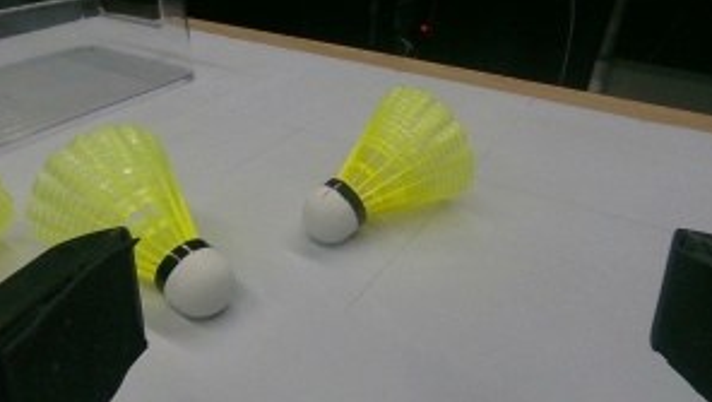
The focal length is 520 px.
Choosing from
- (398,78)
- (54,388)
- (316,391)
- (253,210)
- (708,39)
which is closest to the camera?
(54,388)

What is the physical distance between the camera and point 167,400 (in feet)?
0.56

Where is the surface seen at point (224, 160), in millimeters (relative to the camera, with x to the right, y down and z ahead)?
(-78, -24, 314)

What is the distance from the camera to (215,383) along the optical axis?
0.18 metres

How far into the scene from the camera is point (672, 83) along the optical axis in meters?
1.42

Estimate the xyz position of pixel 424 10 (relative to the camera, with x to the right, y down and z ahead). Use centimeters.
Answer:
(20.8, -57.5, 162.3)

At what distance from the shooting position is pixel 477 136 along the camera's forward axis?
1.163 feet

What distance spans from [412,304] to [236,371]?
0.247 ft

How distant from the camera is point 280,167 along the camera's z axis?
12.16 inches

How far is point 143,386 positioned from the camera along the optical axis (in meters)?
0.17

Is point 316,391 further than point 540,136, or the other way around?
point 540,136

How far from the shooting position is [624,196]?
295 millimetres

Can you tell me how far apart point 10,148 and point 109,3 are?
0.11 metres

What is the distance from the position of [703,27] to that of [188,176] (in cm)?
147.8

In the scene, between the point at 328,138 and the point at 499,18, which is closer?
the point at 328,138

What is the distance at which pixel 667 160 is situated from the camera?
336mm

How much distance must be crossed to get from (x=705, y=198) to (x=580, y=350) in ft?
0.54
